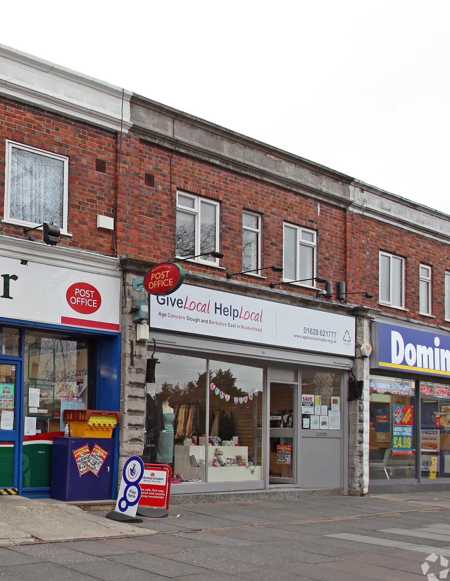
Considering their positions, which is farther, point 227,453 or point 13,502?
point 227,453

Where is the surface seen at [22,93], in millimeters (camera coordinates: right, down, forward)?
(-3412, -3329, 11607)

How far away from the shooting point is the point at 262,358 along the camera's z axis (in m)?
14.7

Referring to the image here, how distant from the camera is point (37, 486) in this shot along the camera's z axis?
1152 centimetres

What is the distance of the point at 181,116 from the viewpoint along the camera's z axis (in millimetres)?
13831

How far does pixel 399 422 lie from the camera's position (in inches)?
723

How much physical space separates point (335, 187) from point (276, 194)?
2164 mm

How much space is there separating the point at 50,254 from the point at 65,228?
637mm

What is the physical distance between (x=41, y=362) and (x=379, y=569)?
660 centimetres

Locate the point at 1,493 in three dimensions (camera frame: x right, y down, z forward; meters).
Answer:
(-3.53, 3.22, 10.90)

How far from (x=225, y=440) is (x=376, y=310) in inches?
214

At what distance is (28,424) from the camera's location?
11.6 m

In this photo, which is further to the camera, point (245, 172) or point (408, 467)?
point (408, 467)

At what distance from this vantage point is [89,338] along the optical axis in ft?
41.2

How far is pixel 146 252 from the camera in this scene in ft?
42.8

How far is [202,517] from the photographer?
11.5m

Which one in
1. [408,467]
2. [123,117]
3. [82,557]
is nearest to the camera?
[82,557]

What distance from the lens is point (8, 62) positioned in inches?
453

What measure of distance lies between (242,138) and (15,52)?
5224 mm

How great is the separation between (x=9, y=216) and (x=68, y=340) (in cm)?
242

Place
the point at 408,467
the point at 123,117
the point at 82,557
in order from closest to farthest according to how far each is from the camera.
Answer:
the point at 82,557 < the point at 123,117 < the point at 408,467

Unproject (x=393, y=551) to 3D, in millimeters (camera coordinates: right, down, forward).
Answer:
(2243, 3473, 9152)

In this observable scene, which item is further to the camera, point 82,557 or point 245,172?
point 245,172
